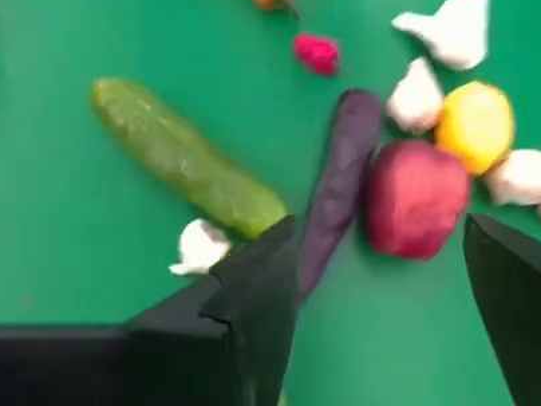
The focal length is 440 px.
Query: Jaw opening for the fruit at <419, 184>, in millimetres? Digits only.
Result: 59
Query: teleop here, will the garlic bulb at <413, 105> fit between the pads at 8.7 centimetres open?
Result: Yes.
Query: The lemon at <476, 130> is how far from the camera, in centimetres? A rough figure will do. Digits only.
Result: 30
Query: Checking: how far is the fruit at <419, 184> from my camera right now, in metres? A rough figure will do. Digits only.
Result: 0.26
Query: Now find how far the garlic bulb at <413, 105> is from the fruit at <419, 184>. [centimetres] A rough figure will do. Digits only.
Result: 8
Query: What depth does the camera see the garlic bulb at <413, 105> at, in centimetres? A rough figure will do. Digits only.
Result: 31
